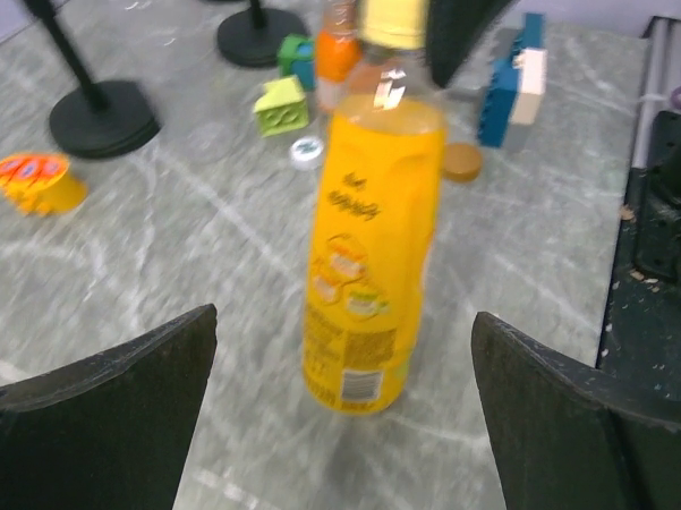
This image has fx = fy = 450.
Would shifting the yellow-green block seen at (280, 109) to the left, in the camera's view, reduce its clearance from the pale yellow bottle cap seen at (393, 16)? Answer: no
With a depth crop keeping only points closer than some threshold, which of the pale yellow bottle cap seen at (393, 16) or the yellow-green block seen at (280, 109) could be kept while the other is removed? Answer: the pale yellow bottle cap
In 'the pale yellow bottle cap seen at (393, 16) is ___ the camera than the yellow-green block seen at (280, 109)', which phrase, farther from or closer to, would make the sentence right? Answer: closer to
Two claims: the pale yellow bottle cap seen at (393, 16) is to the left of the yellow-green block seen at (280, 109), or the pale yellow bottle cap seen at (393, 16) is to the right of the yellow-green block seen at (280, 109), from the camera's view. Which direction appears in the false claim: right or left? Answer: left
